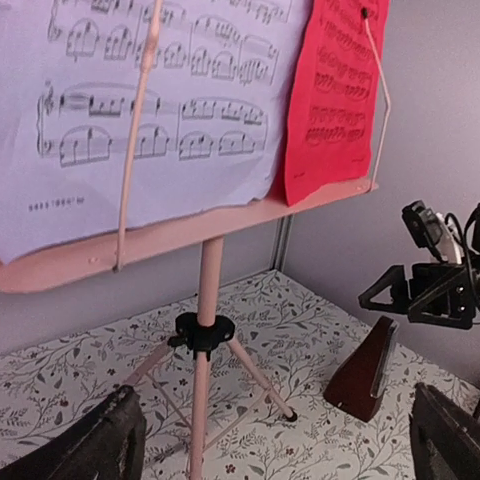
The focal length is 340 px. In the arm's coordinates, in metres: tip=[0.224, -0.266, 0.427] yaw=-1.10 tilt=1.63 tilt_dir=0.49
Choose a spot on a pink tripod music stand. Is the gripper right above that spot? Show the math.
Pink tripod music stand: at (46, 269)
Going straight down, the gripper lands: below the picture
Error right in the picture ~ -0.096 m
Error up in the picture ~ 0.036 m
Picture right, in the arm's axes = (cos(yaw), sin(yaw)) = (cos(-1.10), sin(-1.10)) = (0.454, -0.891)
Picture up, in the arm's axes = (-sin(yaw), cos(yaw)) = (0.891, 0.454)
Move = error right * picture right + error up * picture up = -0.096 * (0.454, -0.891) + 0.036 * (0.891, 0.454) = (-0.012, 0.102) m
Target = tip + move = (0.224, -0.266) + (-0.012, 0.102) = (0.212, -0.164) m
Length of the move = sqrt((-0.012)**2 + 0.102**2) = 0.103 m
Lined up (within 0.02 m)? 0.103 >= 0.02, so no
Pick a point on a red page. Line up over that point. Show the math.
Red page: at (331, 114)
Going straight down, the gripper lands: below the picture
Error right in the picture ~ 0.033 m
Error up in the picture ~ 0.246 m
Picture right, in the arm's axes = (cos(yaw), sin(yaw)) = (cos(-1.10), sin(-1.10)) = (0.454, -0.891)
Picture up, in the arm's axes = (-sin(yaw), cos(yaw)) = (0.891, 0.454)
Move = error right * picture right + error up * picture up = 0.033 * (0.454, -0.891) + 0.246 * (0.891, 0.454) = (0.234, 0.082) m
Target = tip + move = (0.224, -0.266) + (0.234, 0.082) = (0.458, -0.184) m
Length of the move = sqrt(0.234**2 + 0.082**2) = 0.248 m
Lined up to begin with (within 0.02 m)? 0.248 >= 0.02, so no
